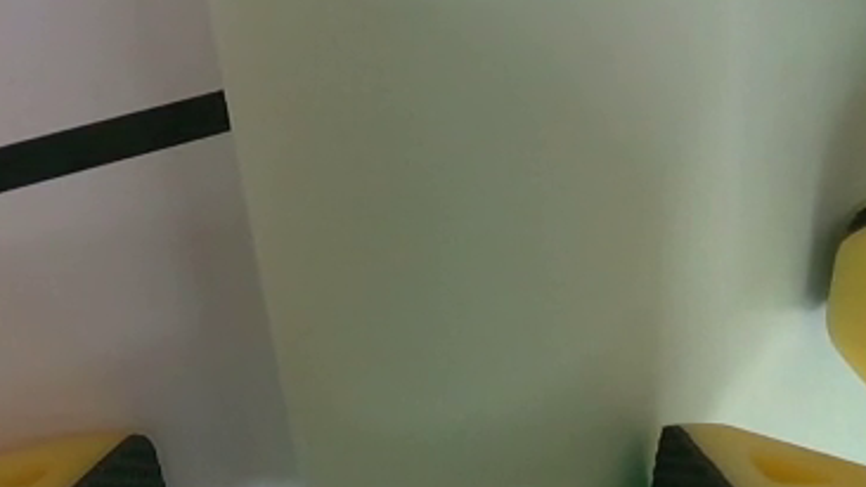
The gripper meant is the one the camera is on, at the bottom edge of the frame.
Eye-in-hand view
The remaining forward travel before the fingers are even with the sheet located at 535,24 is 1.7 cm.
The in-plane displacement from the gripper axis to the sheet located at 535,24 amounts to 1.3 cm right and 4.1 cm up.
